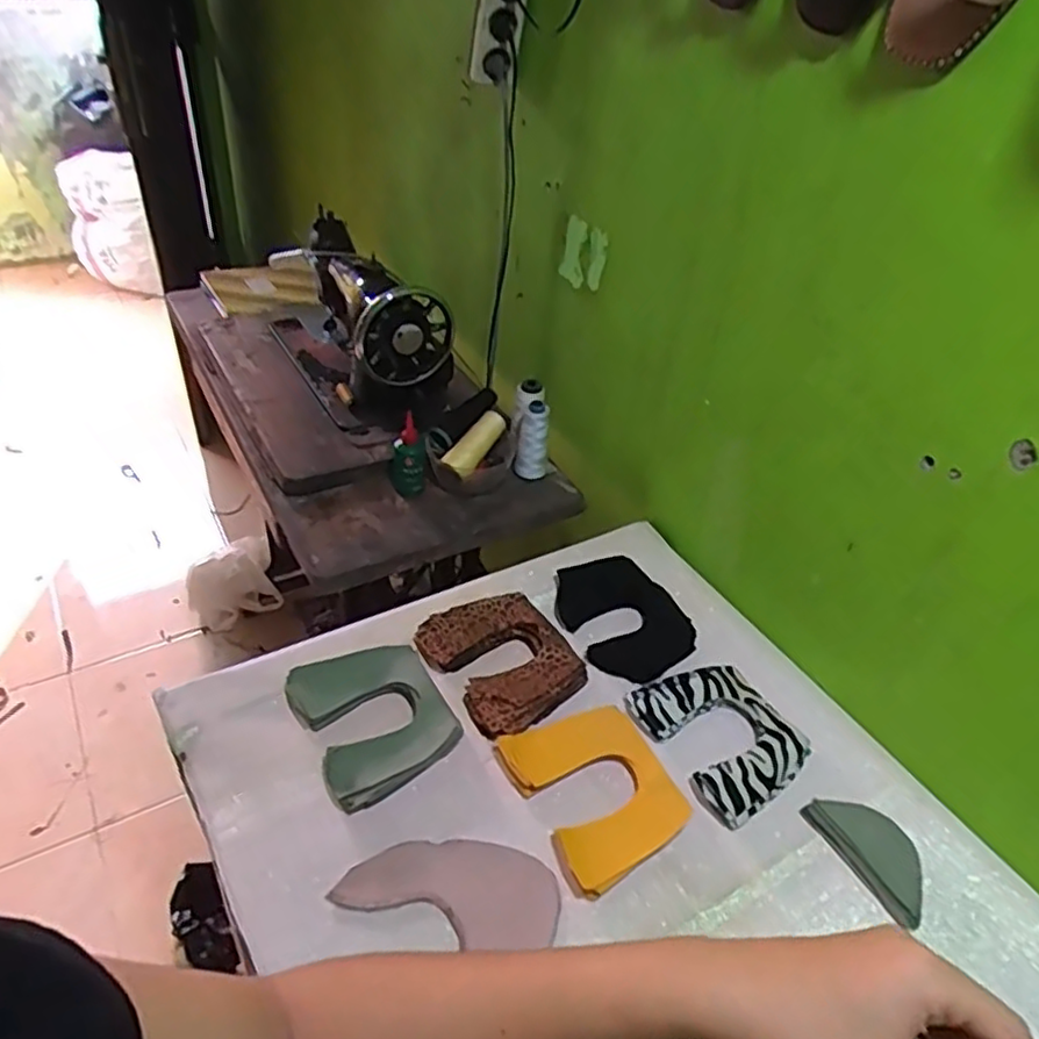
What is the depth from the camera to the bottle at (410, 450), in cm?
98.3
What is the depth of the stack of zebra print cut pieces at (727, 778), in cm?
73.8
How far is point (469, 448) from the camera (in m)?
0.997
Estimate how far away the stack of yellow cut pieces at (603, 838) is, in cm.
67.5
